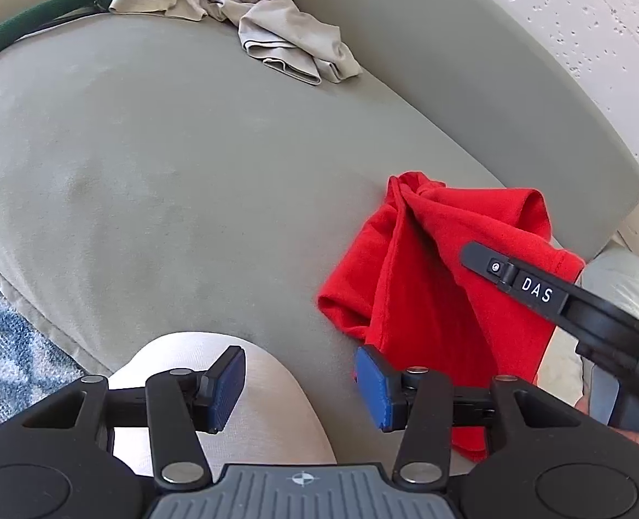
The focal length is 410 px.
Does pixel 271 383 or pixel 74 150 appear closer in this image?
pixel 271 383

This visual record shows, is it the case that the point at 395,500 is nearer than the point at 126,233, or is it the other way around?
the point at 395,500

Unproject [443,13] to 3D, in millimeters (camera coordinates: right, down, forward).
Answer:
(228, -443, 617)

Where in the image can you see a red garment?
[426,288]

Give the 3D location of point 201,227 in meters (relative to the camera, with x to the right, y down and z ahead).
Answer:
(-0.076, -0.020, 0.255)

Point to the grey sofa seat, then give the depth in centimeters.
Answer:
(169, 179), 26.2 centimeters

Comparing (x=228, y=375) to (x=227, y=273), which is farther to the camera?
(x=227, y=273)

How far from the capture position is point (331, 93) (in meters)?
0.51

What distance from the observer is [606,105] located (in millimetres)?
681

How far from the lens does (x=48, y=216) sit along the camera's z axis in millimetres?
212

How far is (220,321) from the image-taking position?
232mm

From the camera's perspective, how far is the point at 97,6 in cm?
36.9

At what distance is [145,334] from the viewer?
0.21 m

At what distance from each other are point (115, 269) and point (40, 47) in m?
0.26

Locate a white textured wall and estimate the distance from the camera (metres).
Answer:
[574,9], 0.595 metres

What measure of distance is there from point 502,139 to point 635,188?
330mm

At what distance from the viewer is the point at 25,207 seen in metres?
0.21

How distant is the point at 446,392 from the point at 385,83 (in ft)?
2.25

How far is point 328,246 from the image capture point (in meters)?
0.32

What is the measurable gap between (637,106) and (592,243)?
33.6cm
